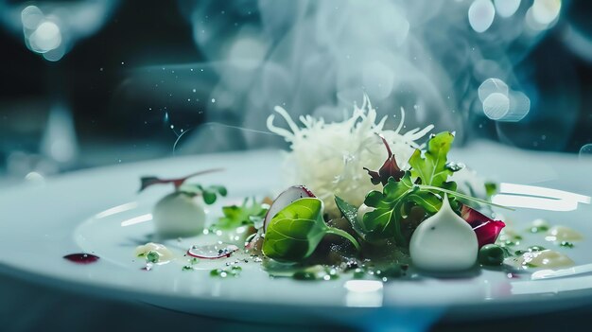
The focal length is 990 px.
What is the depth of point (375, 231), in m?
0.346
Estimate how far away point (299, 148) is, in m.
0.420
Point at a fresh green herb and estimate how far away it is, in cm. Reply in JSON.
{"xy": [411, 194], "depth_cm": 34.7}
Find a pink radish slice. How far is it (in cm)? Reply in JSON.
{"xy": [286, 201], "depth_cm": 37.3}
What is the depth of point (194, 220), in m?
0.403
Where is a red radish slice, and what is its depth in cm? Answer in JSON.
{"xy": [212, 251], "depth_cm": 36.9}
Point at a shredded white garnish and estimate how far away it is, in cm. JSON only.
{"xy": [342, 152], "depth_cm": 40.1}
